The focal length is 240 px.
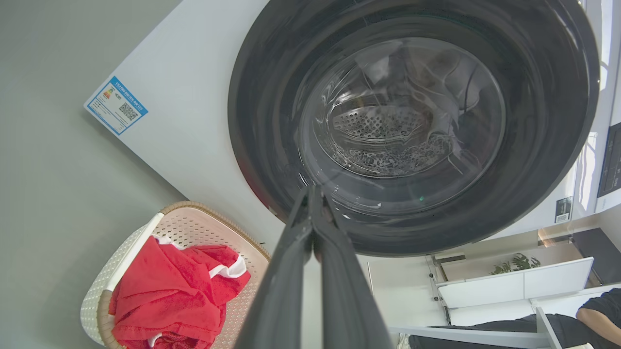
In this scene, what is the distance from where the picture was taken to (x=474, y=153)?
1.174 ft

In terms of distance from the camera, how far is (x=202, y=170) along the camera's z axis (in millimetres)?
450

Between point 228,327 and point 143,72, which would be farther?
point 228,327

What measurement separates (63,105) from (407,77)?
0.592 m

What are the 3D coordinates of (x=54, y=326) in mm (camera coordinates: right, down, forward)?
(-367, 202, 309)

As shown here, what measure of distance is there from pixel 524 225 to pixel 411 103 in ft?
1.024

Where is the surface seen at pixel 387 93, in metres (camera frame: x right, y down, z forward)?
(0.113, -0.136, 0.344)

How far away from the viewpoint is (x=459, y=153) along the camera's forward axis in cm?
37.3

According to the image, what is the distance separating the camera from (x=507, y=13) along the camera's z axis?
8.97 inches

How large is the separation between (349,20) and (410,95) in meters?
0.141

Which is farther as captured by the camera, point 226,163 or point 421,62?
point 226,163

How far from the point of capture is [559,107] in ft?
0.874

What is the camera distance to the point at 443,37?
262mm

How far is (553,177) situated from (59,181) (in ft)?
2.507

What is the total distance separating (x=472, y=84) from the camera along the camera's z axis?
29.6 cm

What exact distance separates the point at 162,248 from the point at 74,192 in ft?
0.575

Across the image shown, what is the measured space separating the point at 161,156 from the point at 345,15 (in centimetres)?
40.1

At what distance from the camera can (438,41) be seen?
0.877 ft

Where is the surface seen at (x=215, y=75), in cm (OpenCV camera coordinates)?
(-13.9, -16.1, 33.9)

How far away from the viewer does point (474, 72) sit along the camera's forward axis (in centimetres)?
28.4
